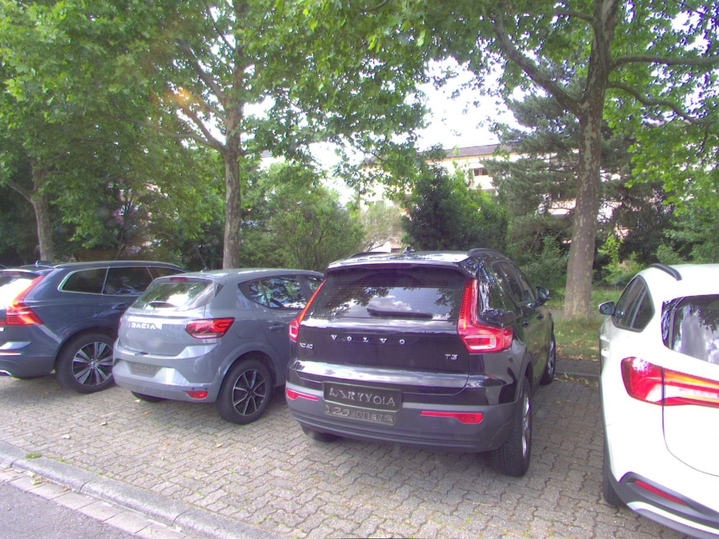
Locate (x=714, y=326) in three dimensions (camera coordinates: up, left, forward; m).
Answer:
(-0.25, -1.61, 1.94)

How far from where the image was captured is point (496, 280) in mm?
3241

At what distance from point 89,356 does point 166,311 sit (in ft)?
7.46

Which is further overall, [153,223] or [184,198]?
[153,223]

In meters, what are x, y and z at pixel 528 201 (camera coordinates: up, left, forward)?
(3.52, -9.16, 23.59)

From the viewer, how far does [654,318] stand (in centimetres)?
242

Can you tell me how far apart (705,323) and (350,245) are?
63.9 feet

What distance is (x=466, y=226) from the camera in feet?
51.4

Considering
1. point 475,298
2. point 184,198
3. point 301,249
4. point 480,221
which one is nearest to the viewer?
point 475,298

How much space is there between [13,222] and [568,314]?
89.8 feet

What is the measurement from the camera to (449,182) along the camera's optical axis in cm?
1545

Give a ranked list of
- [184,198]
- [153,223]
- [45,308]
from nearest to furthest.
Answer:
[45,308]
[184,198]
[153,223]

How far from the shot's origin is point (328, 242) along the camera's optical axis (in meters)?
21.0

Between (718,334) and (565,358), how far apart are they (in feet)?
16.5

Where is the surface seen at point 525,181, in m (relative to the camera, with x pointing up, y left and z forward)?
(4.63, -9.09, 23.88)

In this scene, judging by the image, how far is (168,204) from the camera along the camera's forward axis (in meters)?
24.6

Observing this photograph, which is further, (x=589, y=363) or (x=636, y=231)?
(x=636, y=231)

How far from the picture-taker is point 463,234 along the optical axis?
1532 centimetres

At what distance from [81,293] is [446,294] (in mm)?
5066

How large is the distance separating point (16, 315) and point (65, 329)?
53cm

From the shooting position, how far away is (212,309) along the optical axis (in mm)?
4319

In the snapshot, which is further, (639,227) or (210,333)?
(639,227)

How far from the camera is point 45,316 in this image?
539 cm
